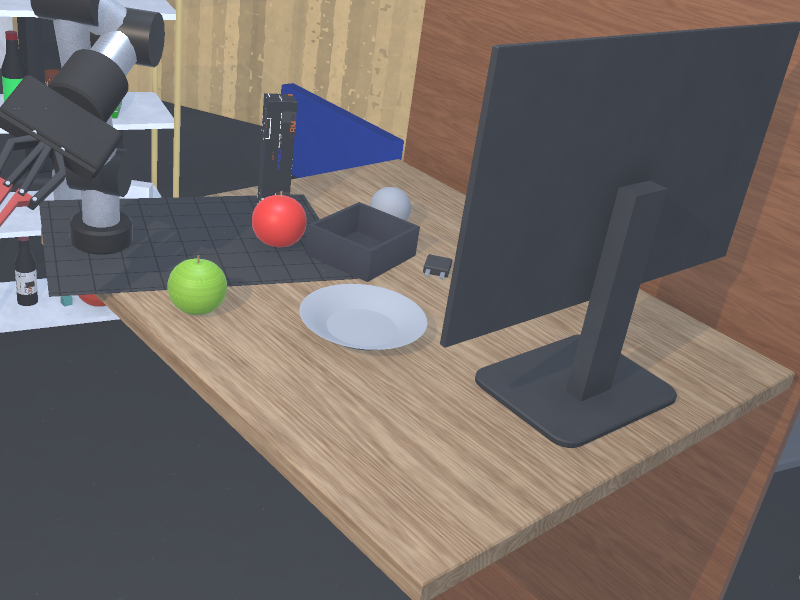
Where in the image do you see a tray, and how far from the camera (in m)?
(366, 233), 1.501 m

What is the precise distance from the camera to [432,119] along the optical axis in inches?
69.34

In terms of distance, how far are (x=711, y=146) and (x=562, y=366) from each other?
0.324 metres

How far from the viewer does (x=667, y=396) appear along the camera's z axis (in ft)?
3.918

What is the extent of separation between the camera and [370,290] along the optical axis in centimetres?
131.4

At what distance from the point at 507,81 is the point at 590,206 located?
22.3 centimetres

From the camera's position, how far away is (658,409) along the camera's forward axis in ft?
3.859

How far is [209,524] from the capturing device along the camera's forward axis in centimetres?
224.3

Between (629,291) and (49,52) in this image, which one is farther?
(49,52)

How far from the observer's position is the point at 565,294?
3.537 feet

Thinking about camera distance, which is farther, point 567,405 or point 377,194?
point 377,194

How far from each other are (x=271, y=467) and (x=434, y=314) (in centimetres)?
126.0

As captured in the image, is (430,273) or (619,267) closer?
(619,267)

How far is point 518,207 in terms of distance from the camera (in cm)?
95.3

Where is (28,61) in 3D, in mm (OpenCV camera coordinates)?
(-1392, -893, 3594)

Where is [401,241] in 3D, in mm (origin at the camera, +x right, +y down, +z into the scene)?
(2, -86, 1413)

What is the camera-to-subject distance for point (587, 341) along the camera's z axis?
44.45 inches

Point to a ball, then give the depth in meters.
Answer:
(392,202), 1.500 meters

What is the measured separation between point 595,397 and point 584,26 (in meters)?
0.612
